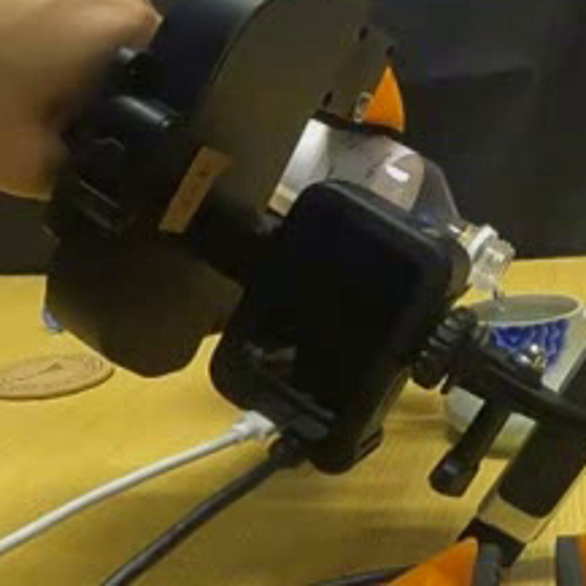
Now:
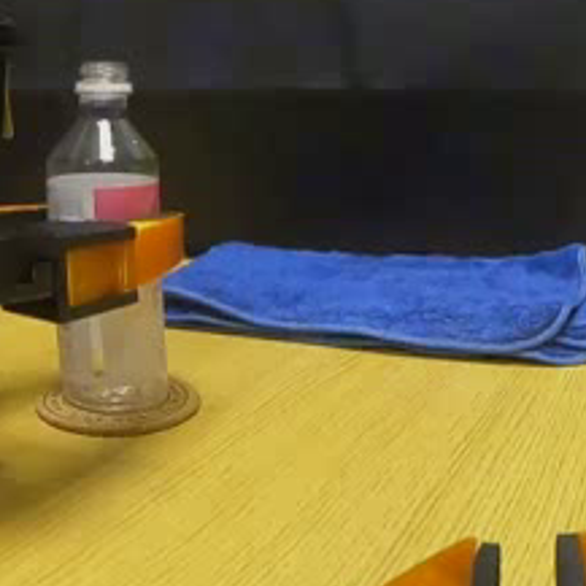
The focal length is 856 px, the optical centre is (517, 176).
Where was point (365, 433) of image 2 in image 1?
hidden
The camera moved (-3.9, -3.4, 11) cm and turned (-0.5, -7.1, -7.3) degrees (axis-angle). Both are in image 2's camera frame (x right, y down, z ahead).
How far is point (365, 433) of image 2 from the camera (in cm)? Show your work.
In image 1: hidden, so can't triangulate
Estimated depth ≈ 42.1 cm
